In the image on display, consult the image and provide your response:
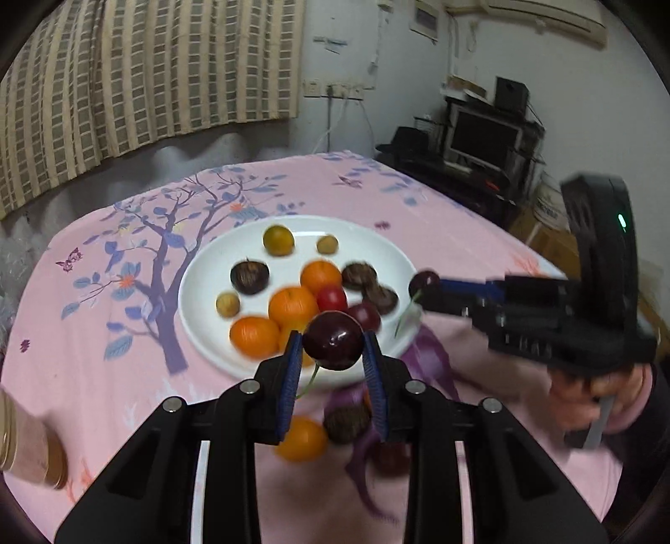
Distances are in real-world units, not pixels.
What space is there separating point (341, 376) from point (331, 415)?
3.2 centimetres

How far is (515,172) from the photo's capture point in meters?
1.03

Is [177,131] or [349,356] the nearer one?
[349,356]

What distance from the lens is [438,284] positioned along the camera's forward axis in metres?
0.18

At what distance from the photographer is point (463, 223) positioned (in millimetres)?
431

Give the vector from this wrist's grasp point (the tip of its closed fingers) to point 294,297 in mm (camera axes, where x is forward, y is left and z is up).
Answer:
(93, 32, 16)

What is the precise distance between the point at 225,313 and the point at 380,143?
1373 millimetres

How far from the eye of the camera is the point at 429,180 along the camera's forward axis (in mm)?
1110

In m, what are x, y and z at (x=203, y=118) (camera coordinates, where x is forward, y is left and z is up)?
(0.732, 0.468, 0.576)

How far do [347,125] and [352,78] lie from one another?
0.858 feet

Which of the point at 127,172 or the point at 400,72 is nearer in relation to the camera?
the point at 127,172

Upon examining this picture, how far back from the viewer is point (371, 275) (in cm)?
27.9

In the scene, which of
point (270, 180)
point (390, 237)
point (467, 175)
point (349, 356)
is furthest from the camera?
point (467, 175)

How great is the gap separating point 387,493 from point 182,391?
0.19 metres

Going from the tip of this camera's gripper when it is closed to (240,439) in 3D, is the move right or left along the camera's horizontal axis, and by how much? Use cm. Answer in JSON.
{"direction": "left", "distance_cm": 2.4}

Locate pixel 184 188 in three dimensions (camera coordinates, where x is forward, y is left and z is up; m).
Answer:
(0.489, 0.331, 0.198)

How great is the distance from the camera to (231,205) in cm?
43.0

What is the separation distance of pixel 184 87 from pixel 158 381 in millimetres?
921

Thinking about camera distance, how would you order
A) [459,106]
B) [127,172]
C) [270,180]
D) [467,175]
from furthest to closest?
[459,106]
[467,175]
[127,172]
[270,180]

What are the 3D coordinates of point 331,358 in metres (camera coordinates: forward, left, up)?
(0.122, 0.000, -0.041)

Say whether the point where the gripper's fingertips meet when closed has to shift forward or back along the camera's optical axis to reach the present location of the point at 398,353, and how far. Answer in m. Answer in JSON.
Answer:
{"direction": "forward", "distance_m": 0.063}

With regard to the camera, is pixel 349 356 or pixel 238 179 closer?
pixel 349 356

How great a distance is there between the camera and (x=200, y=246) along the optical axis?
34.2 centimetres

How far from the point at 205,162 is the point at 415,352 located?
1042 millimetres

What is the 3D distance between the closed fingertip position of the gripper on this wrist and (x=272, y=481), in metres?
0.12

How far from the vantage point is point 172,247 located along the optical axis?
33.3cm

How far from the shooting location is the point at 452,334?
251 millimetres
